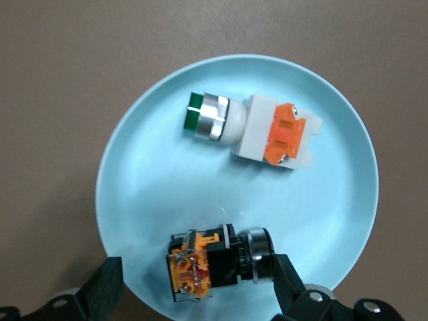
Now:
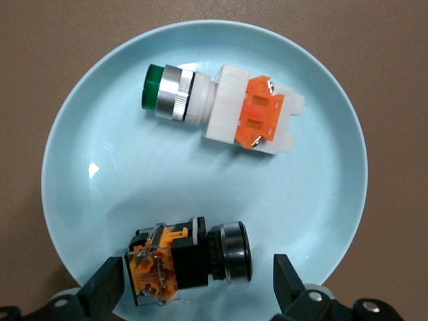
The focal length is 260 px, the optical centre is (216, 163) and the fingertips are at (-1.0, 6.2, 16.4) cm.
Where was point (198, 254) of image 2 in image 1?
[230, 257]
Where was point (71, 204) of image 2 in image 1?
[117, 212]
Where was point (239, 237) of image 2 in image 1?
[265, 242]
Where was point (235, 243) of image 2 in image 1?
[262, 247]
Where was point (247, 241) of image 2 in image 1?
[272, 245]
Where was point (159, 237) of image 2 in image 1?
[193, 241]
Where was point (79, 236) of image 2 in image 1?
[123, 239]
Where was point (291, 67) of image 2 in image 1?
[311, 93]
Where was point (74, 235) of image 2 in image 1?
[119, 239]
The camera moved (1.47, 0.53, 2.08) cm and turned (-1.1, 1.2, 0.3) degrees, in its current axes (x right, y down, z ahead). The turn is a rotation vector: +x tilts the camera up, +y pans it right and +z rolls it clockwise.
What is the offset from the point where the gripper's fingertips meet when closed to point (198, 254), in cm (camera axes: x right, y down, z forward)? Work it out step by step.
Same point in image 1: (230, 257)
Lens distortion: small
Corrected for the turn = (230, 257) rotated by (1.1, -1.2, -0.3) degrees = (225, 251)
Parallax in x = 225 − 198 = 27 px
Pixels from centre = 225 − 216 = 9 px
Depth = (focal length × move right − pixels from centre × move ahead) / parallax = (260 × 1.47 − 9 × 2.08) / 27 = (382.2 − 18.72) / 27 = 363.48 / 27 = 13.5 cm
Right of the camera = (x − centre x) × depth / focal length = (198 − 216) × 13.5 / 260 = -0.9 cm
Down from the camera = (y − centre y) × depth / focal length = (254 − 163) × 13.5 / 260 = 4.7 cm
From the fingertips = (right, down, depth) − fingertips = (-0.9, 4.7, 13.5) − (-1.0, 6.2, 16.4) = (0.1, -1.5, -2.9) cm
Between the fingers? maybe
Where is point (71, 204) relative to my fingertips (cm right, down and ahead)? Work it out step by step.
Same point in image 1: (117, 212)
Lens distortion: small
Corrected for the turn = (117, 212) rotated by (1.1, -1.2, -0.3) degrees = (111, 208)
Parallax in x = 111 − 71 = 40 px
Pixels from centre = 111 − 216 = -105 px
Depth = (focal length × move right − pixels from centre × move ahead) / parallax = (260 × 1.47 − (-105) × 2.08) / 40 = (382.2 − (-218.4)) / 40 = 600.6 / 40 = 15.0 cm
Right of the camera = (x − centre x) × depth / focal length = (71 − 216) × 15.0 / 260 = -8.4 cm
Down from the camera = (y − centre y) × depth / focal length = (204 − 163) × 15.0 / 260 = 2.4 cm
From the fingertips = (right, down, depth) − fingertips = (-8.4, 2.4, 15.0) − (-1.0, 6.2, 16.4) = (-7.4, -3.8, -1.4) cm
Between the fingers? no
